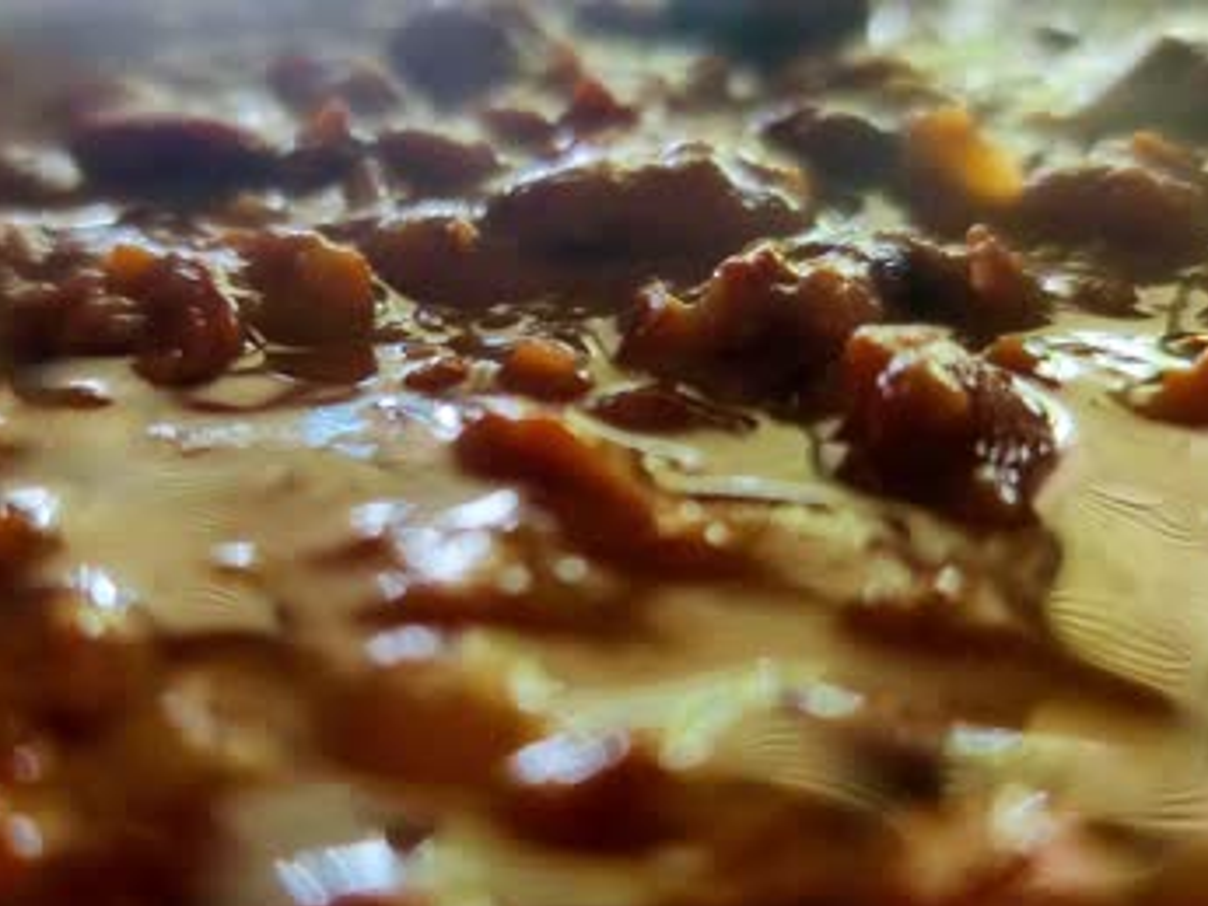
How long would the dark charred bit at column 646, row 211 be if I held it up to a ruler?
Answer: 0.015m
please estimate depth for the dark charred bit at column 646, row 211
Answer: 0.142m
